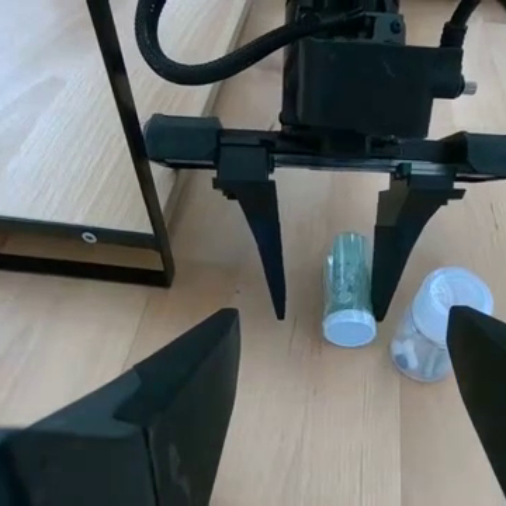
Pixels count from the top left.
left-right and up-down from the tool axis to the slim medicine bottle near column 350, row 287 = right by 1.0 cm; down by 4.6 cm
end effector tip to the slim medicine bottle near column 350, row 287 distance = 13.1 cm
